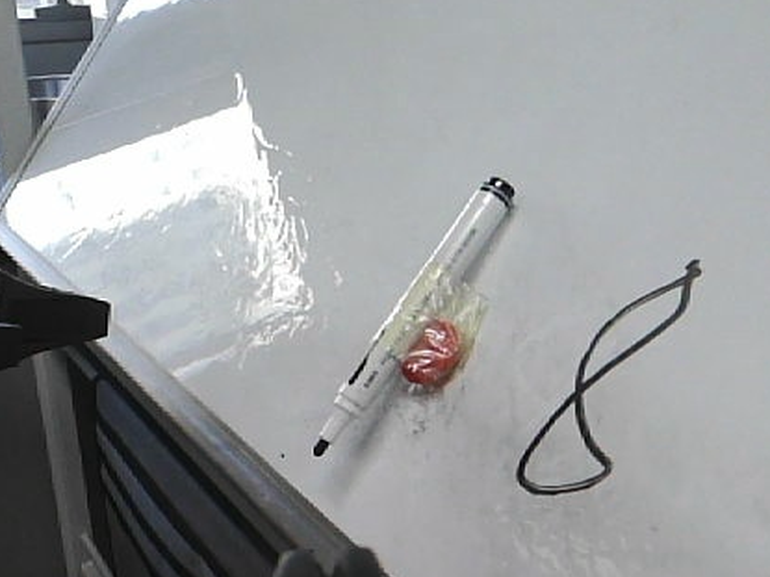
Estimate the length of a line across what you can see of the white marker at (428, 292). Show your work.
Real size: about 14.3 cm
Edges: (316, 455), (506, 182)
Size in pixels = sqrt((506 - 316)^2 + (455 - 182)^2) = 333 px
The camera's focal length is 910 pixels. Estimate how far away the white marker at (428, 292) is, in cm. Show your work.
Distance from the camera = focal length * real size / size in pixels = 910 * 14.3 / 333 = 39.1 cm
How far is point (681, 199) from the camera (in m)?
0.33
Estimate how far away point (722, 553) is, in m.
0.27
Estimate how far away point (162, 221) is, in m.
0.62
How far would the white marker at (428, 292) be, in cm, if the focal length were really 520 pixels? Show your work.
Distance from the camera = focal length * real size / size in pixels = 520 * 14.3 / 333 = 22.3 cm
